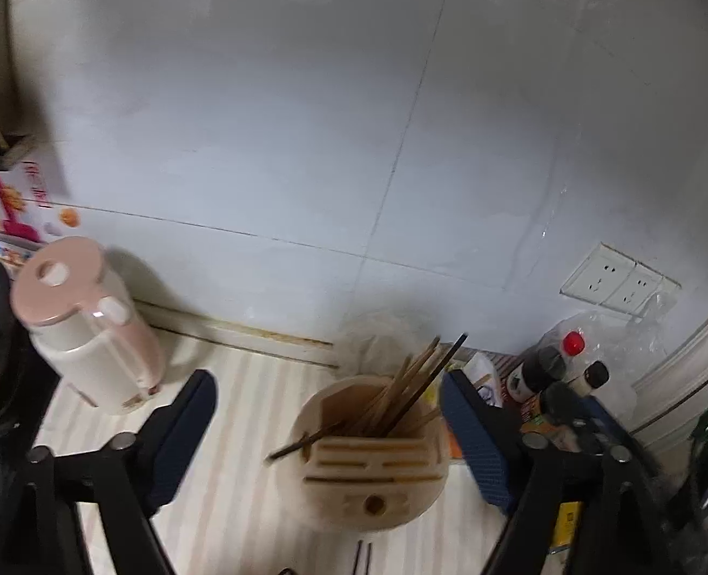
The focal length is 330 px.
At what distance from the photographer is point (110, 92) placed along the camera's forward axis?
0.685ft

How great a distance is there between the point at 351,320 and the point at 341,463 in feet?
0.75

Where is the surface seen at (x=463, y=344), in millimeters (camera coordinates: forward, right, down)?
(479, 168, 87)

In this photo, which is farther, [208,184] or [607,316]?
[607,316]

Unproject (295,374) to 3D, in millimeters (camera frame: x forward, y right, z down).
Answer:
(499, -91, 137)

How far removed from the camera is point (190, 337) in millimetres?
491

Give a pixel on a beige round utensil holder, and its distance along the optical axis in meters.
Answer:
(371, 461), 0.249 meters

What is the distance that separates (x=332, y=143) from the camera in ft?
0.86

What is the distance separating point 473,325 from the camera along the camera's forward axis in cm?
44.1

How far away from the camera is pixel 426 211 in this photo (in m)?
0.31

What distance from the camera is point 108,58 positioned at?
18.1 centimetres

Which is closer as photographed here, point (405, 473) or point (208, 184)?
point (405, 473)

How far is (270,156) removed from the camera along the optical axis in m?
0.27

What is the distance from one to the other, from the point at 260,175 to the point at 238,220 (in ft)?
0.21

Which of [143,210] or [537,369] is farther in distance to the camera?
[537,369]

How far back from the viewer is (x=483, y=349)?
48.5cm

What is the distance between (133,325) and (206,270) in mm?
143

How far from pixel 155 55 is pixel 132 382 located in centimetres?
38.7
